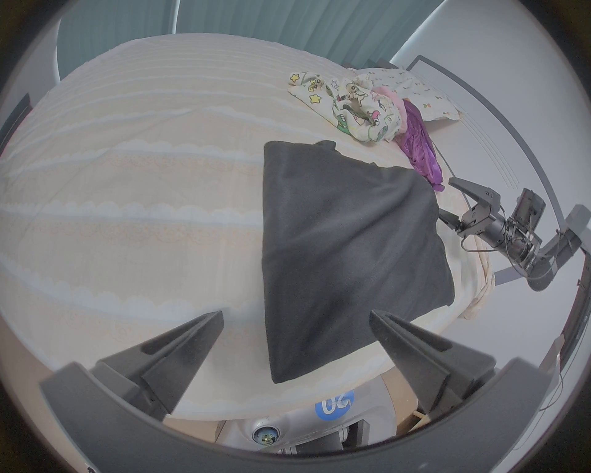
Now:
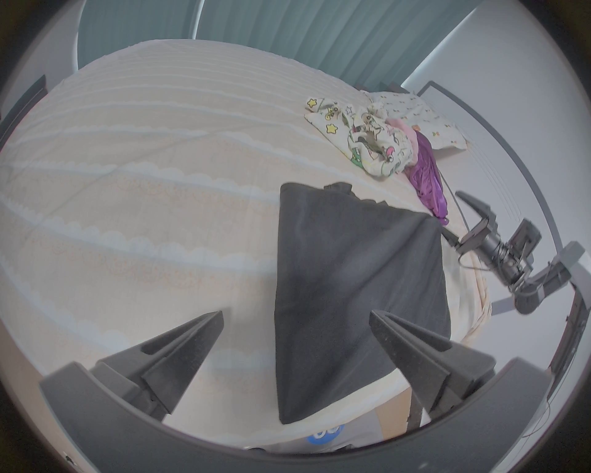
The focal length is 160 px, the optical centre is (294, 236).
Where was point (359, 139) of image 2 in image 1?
[344, 107]
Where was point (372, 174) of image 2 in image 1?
[359, 139]
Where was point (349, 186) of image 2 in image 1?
[333, 143]
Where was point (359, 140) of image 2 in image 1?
[344, 108]
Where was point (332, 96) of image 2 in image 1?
[316, 72]
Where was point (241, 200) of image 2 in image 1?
[227, 162]
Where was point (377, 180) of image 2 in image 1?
[365, 145]
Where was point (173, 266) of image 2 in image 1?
[162, 224]
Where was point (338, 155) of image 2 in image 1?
[323, 122]
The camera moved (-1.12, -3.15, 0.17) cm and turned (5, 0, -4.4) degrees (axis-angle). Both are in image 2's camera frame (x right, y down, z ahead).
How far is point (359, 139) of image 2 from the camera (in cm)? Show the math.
Match in image 1: (344, 107)
Lens distortion: too large to triangulate
Depth by eye ~ 27.5 cm
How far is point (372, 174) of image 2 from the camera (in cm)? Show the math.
Match in image 1: (359, 139)
Lens distortion: too large to triangulate
Depth by eye ~ 27.2 cm
